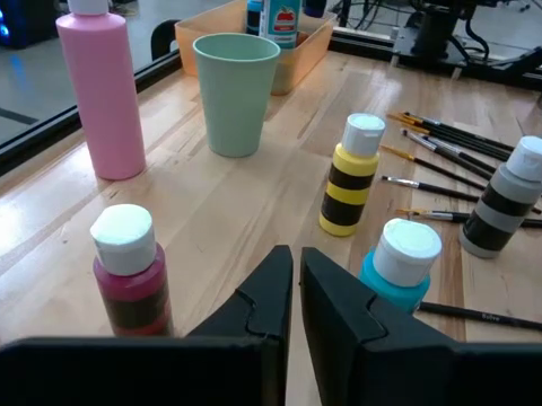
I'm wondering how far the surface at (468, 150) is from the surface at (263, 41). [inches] 11.5 inches.
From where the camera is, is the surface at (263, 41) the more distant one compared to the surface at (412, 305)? Yep.
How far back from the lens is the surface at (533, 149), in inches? 10.0 inches.
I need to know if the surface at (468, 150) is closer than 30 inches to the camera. Yep.
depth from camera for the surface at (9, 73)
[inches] 103.4 inches.
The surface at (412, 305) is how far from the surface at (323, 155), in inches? 9.6 inches.
